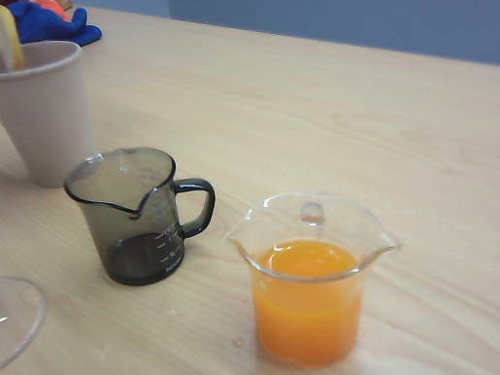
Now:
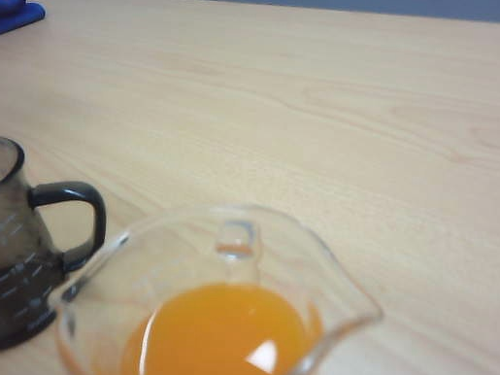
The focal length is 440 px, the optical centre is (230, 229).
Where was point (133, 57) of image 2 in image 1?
[189, 80]
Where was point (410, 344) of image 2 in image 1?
[412, 285]
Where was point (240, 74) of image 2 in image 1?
[280, 99]
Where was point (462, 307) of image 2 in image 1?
[446, 265]
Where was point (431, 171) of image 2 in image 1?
[429, 179]
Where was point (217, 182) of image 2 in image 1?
[274, 182]
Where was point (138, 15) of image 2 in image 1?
[185, 40]
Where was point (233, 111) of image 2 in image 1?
[279, 129]
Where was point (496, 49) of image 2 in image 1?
[484, 86]
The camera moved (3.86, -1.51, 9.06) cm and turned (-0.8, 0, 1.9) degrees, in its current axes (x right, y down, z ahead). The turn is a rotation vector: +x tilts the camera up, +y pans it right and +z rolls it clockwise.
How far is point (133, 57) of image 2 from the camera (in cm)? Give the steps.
Same point in image 1: (189, 80)
Lens distortion: small
With the camera's turn undone = (189, 80) rotated by (0.8, 0, -1.9) degrees = (184, 75)
Shift in x = 184 − 133 = 51 px
Pixels from centre = 184 − 230 = -46 px
Depth = (focal length × move right − pixels from centre × move ahead) ÷ shift = (440 × 3.86 − (-46) × 9.06) ÷ 51 = (1698.4 − (-416.76)) ÷ 51 = 2115.16 ÷ 51 = 41.5 cm
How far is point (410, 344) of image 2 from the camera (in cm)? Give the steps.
Same point in image 1: (412, 285)
Lens distortion: small
With the camera's turn undone = (412, 285) rotated by (0.8, 0, -1.9) degrees = (413, 273)
Shift in y = 273 − 344 = -71 px
Pixels from centre = 273 − 229 = 44 px
Depth = (focal length × move down − pixels from centre × move ahead) ÷ shift = (440 × (-1.51) − 44 × 9.06) ÷ (-71) = (-664.4 − 398.64) ÷ (-71) = -1063.04 ÷ (-71) = 15.0 cm
